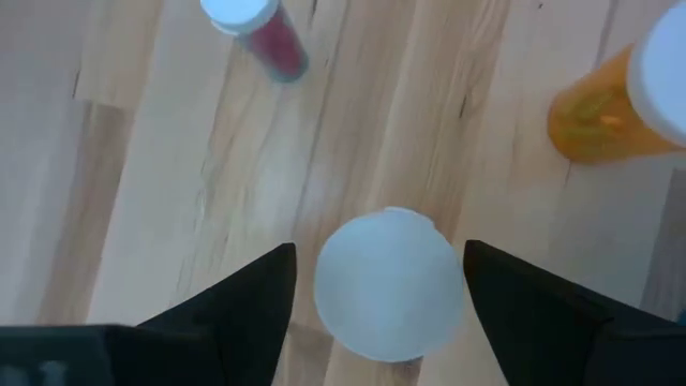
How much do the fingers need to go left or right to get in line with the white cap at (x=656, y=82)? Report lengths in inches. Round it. 3 inches right
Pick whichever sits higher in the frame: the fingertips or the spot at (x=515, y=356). the fingertips
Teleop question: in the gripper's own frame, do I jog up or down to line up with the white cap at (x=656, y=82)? up
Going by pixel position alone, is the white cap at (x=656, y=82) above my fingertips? yes
